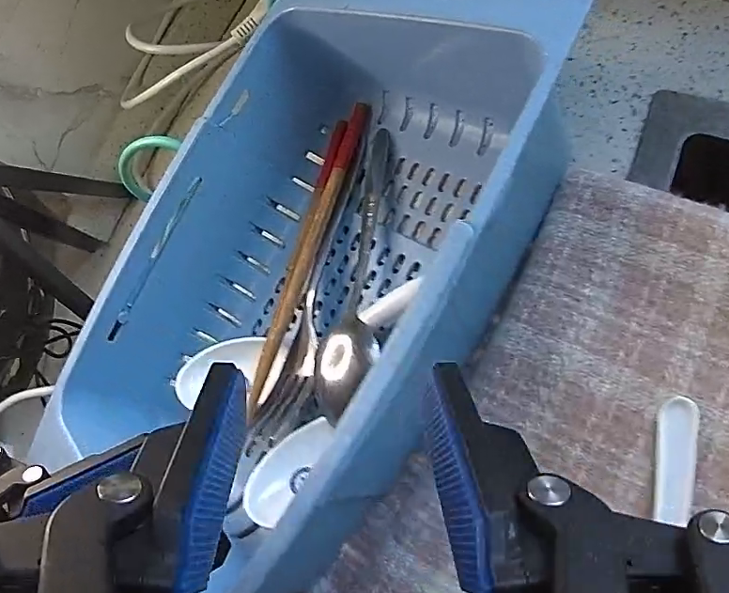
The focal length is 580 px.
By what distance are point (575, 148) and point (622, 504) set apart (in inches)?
6.48

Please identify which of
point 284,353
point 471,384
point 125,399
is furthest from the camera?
point 125,399

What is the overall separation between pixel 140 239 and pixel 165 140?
2.40 inches

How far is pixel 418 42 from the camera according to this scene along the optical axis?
242 millimetres

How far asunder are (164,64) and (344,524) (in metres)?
0.397

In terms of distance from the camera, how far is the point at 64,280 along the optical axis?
362 mm

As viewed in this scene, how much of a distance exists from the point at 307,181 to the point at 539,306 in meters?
0.172

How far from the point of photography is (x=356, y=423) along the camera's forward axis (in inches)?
7.17

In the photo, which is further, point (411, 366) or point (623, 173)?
point (623, 173)

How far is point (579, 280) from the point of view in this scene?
20.7cm

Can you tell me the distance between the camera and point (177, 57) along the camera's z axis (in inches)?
17.54

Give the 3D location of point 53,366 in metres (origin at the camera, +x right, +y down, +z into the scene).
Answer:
(-0.259, 0.064, 0.436)

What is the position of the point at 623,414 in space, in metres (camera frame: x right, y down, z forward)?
(0.089, 0.042, 0.183)

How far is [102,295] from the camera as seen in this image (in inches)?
11.41

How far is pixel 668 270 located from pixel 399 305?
0.374 feet

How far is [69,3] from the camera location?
1.223 ft

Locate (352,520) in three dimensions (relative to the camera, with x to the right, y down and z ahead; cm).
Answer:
(-0.4, 9.3, 23.0)

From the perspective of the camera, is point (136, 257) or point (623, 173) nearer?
point (623, 173)

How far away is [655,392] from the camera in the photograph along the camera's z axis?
0.180 metres

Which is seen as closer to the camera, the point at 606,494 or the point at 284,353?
the point at 606,494

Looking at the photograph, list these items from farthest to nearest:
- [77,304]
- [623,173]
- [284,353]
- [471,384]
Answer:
[77,304] > [284,353] > [623,173] > [471,384]

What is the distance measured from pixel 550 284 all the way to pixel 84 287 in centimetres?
39.8

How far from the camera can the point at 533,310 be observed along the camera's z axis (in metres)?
0.212
